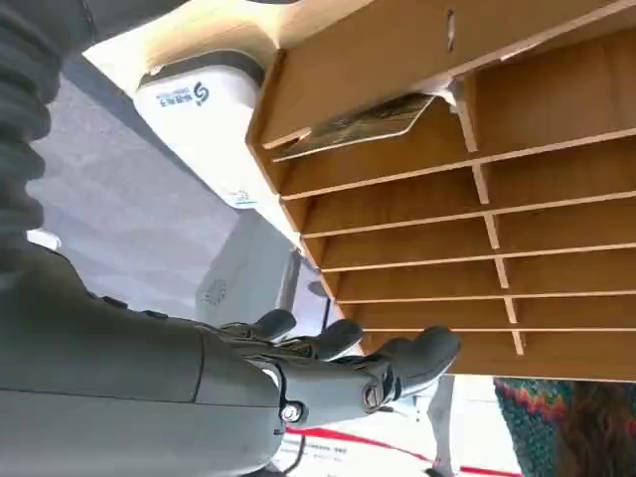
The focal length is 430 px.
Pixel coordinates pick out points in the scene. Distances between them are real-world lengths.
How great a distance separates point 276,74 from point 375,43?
63 mm

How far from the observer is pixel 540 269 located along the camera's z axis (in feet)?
0.70

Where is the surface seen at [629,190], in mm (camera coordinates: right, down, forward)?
(120, -19, 161)

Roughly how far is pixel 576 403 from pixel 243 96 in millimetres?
699

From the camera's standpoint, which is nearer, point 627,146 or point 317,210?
point 627,146

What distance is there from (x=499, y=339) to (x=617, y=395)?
547mm

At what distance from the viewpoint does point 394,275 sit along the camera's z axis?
0.26 meters

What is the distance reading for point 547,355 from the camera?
0.782 feet

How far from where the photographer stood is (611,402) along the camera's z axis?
636 millimetres

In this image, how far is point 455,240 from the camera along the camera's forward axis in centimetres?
21.6

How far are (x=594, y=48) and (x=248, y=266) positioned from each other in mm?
1307

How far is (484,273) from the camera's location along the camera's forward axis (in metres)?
0.23

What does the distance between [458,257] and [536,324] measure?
0.06 metres

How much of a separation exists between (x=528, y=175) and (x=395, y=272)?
97mm

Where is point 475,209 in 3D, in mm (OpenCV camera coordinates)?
(71, -13, 191)

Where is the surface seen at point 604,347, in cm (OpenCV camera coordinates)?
(15.6, 5.9, 22.7)

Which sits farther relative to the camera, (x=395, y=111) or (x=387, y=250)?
(x=387, y=250)

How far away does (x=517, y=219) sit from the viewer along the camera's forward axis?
20.4 centimetres

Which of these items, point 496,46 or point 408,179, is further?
point 408,179

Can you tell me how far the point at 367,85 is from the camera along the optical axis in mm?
185

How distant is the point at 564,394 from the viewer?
2.212 ft
